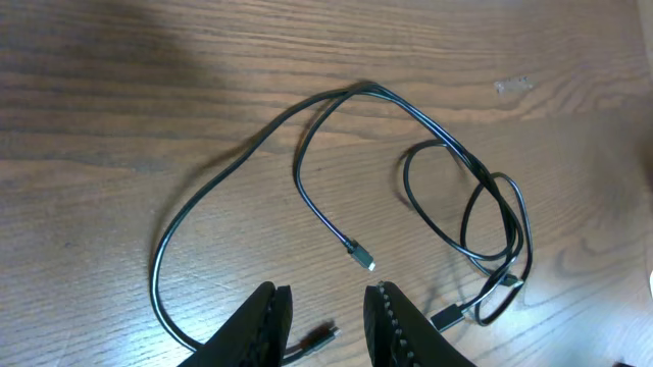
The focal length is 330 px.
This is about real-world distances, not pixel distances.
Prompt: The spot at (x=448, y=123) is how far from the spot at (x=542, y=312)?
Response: 26.7 cm

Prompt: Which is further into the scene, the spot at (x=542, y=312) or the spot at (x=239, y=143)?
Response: The spot at (x=542, y=312)

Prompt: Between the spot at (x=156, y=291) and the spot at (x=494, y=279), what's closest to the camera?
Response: The spot at (x=156, y=291)

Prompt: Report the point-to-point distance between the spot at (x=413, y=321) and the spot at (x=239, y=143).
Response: 19.2 cm

